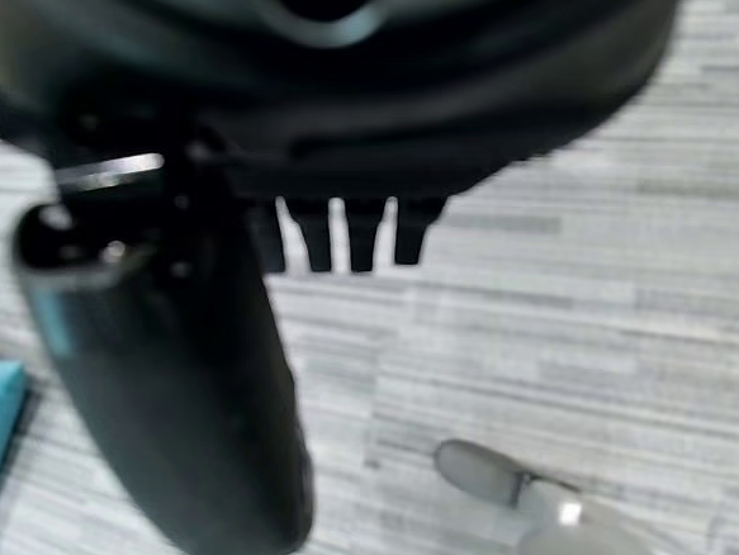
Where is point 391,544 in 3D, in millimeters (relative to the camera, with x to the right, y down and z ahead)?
(31, 390, 558)

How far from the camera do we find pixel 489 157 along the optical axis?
72mm

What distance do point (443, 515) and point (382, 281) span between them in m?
0.37

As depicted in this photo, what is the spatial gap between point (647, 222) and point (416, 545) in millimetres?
594

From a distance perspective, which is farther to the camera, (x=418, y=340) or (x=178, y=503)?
(x=418, y=340)

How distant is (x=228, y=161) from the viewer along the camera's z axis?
0.211 ft

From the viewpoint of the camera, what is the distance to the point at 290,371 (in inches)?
3.60

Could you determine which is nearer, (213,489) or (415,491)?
(213,489)

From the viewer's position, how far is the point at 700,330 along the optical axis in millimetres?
546

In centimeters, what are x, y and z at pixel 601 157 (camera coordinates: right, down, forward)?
(38.4, -19.9, 65.1)

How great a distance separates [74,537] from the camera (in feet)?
2.25

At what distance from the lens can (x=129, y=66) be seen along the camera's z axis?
0.156ft

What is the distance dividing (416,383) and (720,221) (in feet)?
1.68

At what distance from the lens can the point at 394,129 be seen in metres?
0.06

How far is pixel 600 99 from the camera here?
0.07m

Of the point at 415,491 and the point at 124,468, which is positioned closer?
the point at 124,468

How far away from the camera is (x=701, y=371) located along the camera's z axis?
0.53 meters

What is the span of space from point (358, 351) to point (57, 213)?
61.2 centimetres

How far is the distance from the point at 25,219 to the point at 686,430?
686mm

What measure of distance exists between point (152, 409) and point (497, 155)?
3.00 inches

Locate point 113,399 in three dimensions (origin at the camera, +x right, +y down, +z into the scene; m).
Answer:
(-0.043, 0.021, 0.063)
